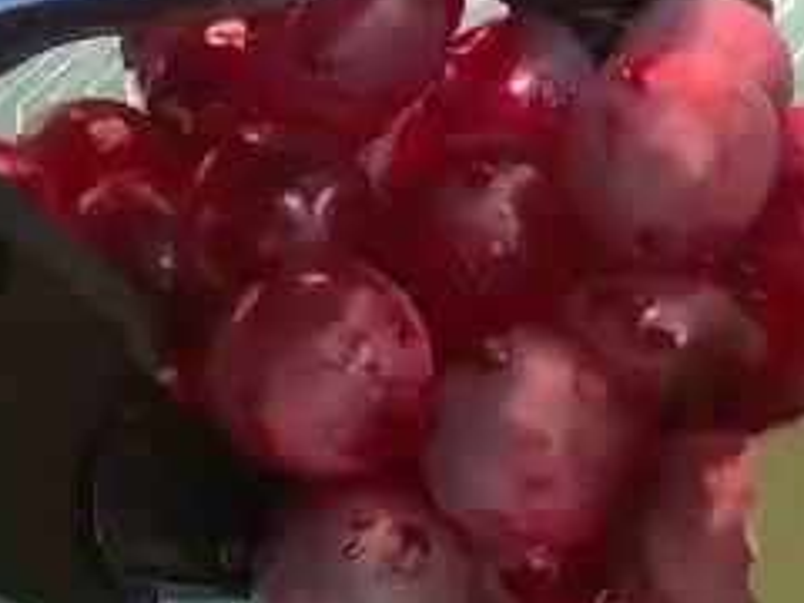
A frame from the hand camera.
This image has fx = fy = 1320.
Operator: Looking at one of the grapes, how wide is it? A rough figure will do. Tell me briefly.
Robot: Somewhere near 17 millimetres.
